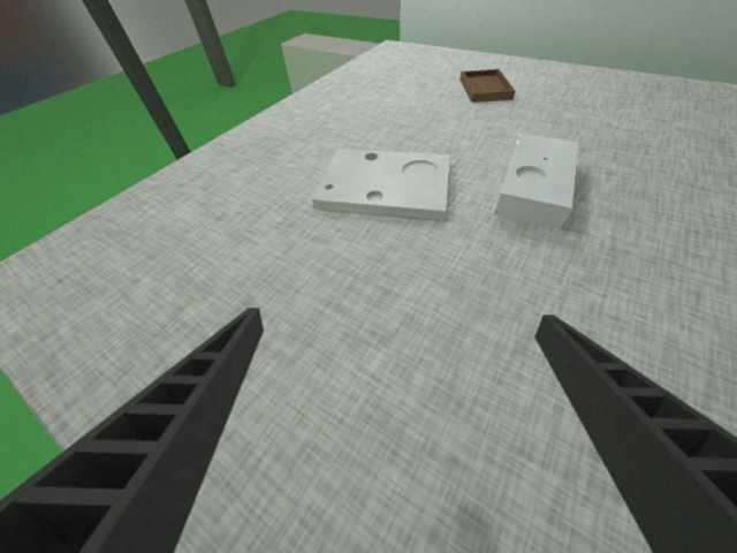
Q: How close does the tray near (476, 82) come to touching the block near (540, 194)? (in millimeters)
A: 138
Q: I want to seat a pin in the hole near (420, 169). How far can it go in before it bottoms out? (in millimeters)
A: 4
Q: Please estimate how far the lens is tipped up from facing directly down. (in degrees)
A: 38
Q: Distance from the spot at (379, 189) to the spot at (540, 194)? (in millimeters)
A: 144
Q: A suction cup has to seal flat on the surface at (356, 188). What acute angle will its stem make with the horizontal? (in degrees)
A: 90
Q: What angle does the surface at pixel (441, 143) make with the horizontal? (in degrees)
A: 0
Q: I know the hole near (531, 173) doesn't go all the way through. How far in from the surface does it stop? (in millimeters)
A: 5
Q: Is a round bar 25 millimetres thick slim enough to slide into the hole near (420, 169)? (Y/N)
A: Y
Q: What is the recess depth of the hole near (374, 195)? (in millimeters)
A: 5
